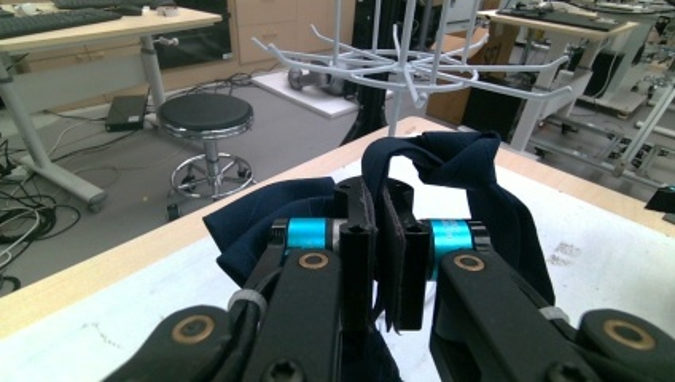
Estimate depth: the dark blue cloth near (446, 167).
Estimated at 0.4ft.
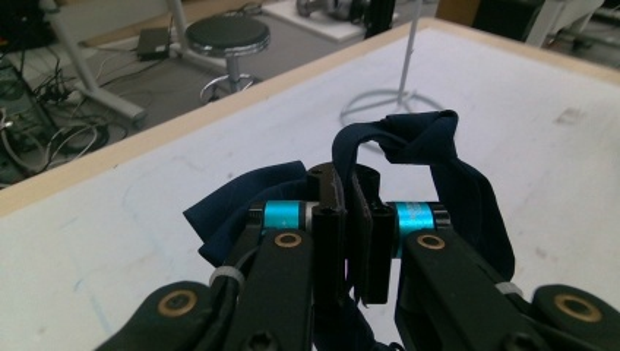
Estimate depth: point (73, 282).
Estimated at 0.8ft.
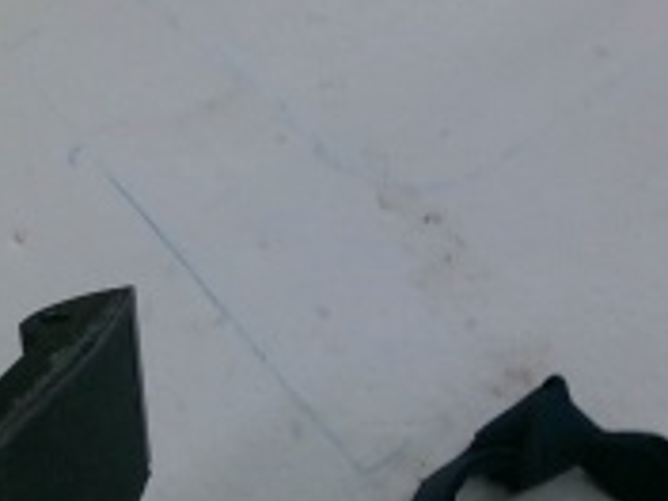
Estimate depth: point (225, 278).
Estimated at 0.7ft.
